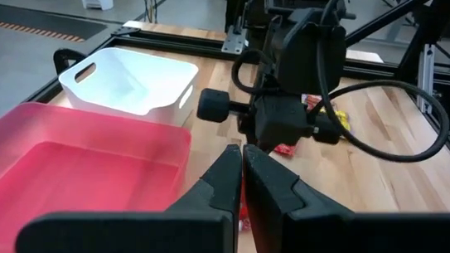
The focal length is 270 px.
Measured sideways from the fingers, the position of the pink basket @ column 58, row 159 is 9.5 inches left.
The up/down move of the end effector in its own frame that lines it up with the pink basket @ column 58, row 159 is 5.7 inches down.
